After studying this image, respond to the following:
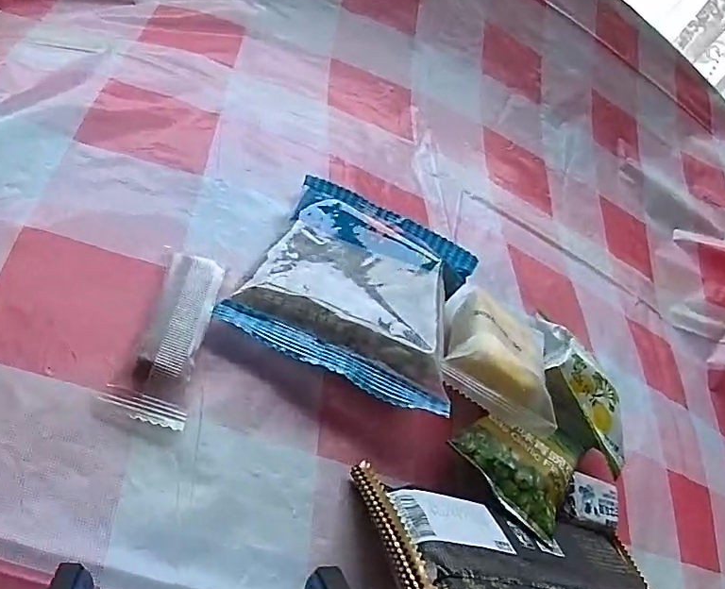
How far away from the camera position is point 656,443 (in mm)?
305

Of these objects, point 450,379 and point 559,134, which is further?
point 559,134

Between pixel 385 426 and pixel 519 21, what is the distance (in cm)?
39.5

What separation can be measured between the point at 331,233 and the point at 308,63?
0.176m

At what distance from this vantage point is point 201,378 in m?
0.173

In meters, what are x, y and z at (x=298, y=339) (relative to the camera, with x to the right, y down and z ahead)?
(-0.020, 0.014, 0.187)

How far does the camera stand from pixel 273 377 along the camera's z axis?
0.187m

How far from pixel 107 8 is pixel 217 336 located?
0.240 metres

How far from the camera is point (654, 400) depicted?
1.083 ft

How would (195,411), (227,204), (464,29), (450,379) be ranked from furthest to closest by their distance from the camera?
(464,29) > (227,204) > (450,379) > (195,411)

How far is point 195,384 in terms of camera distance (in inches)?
6.71

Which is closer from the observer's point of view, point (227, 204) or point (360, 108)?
point (227, 204)

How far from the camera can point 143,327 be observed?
17.4 centimetres

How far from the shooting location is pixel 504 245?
0.328 metres

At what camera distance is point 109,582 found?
4.77 inches

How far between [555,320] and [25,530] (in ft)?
0.898

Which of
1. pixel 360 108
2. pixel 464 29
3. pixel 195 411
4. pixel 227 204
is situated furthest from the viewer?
pixel 464 29

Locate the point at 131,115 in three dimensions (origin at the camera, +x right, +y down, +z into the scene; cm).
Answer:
(-9.6, -8.4, 24.0)

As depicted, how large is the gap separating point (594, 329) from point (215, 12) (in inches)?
11.61

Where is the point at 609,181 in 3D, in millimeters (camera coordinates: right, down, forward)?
(206, -100, 447)

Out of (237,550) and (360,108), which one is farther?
(360,108)

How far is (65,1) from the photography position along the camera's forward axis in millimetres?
284

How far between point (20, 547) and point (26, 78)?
21.3cm
